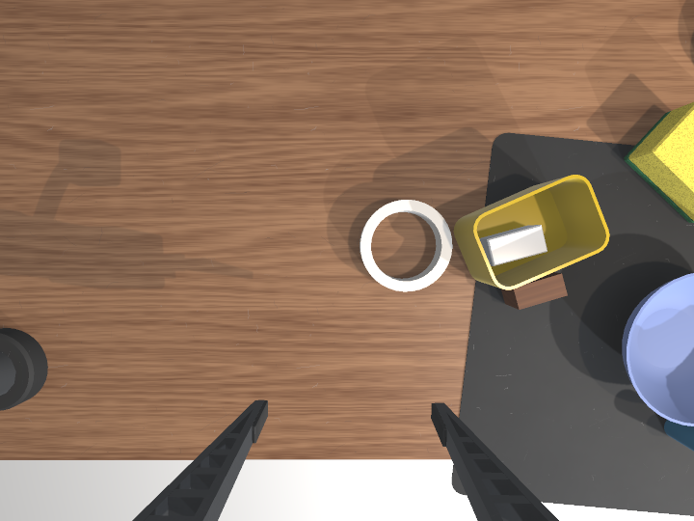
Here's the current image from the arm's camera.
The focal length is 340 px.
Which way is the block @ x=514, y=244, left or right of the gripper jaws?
right
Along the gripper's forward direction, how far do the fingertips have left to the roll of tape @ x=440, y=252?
0.229 m
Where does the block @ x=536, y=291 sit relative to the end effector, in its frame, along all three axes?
right: 0.196 m, up: 0.012 m and forward: 0.216 m
